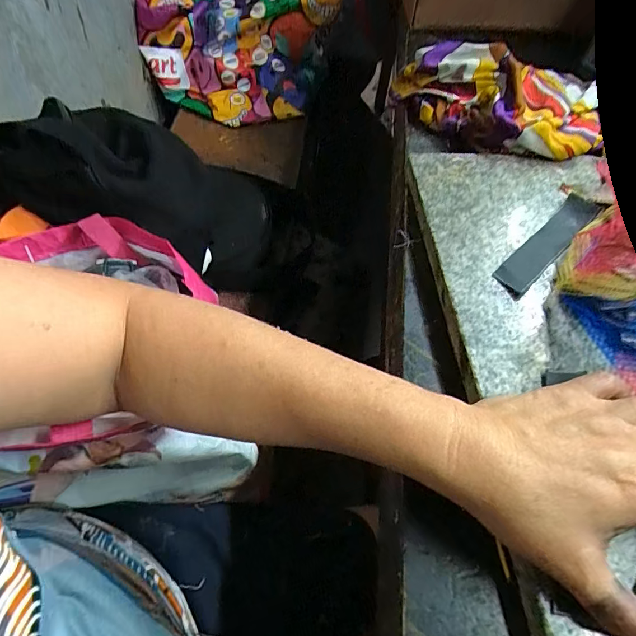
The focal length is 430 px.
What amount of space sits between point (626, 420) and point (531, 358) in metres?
0.070

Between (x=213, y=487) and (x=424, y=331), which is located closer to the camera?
(x=424, y=331)

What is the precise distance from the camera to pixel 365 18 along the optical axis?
91.8 cm

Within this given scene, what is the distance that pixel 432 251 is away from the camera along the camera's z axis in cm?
34.3

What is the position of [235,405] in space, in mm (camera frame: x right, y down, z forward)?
(-46, 49, 241)

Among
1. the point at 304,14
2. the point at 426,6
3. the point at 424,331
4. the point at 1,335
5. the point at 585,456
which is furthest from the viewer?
the point at 304,14

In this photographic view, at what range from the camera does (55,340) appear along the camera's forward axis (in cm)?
20.9

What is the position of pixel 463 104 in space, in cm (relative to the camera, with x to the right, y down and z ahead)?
(14.8, -21.6, 43.2)

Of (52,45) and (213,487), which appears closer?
(213,487)

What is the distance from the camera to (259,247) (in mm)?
656

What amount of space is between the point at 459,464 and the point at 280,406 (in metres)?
0.096

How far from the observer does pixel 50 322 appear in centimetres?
20.8

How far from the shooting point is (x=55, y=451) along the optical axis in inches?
11.71

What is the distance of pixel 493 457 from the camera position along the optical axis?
20.8 centimetres

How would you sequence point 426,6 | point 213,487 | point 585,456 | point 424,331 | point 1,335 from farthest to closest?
point 426,6 → point 213,487 → point 424,331 → point 585,456 → point 1,335

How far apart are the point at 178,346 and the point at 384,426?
0.401 feet

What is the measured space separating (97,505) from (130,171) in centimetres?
34.8

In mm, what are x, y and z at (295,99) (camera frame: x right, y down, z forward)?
(-45, -430, 842)

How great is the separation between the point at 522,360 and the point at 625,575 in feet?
0.408

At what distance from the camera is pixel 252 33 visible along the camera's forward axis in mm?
855

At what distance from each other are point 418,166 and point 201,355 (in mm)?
268

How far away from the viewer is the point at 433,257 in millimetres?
340

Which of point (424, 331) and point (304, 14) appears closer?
point (424, 331)
